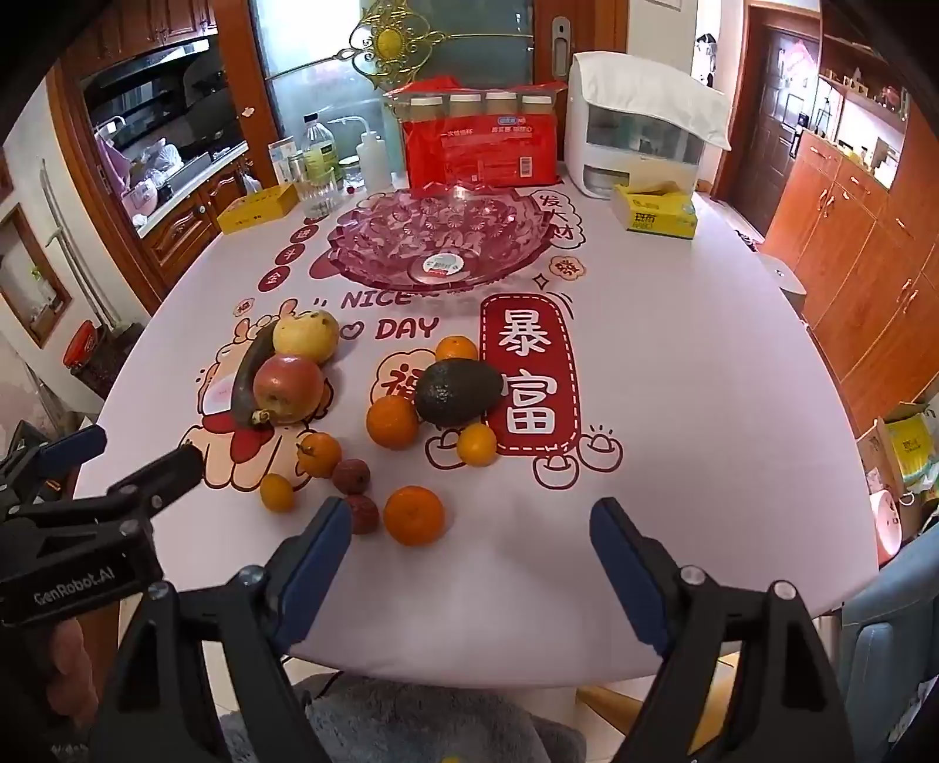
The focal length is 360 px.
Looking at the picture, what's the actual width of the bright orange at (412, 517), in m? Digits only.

0.044

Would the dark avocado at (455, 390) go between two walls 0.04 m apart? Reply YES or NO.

NO

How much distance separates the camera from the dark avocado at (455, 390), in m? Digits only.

0.285

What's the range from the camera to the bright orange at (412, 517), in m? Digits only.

0.242

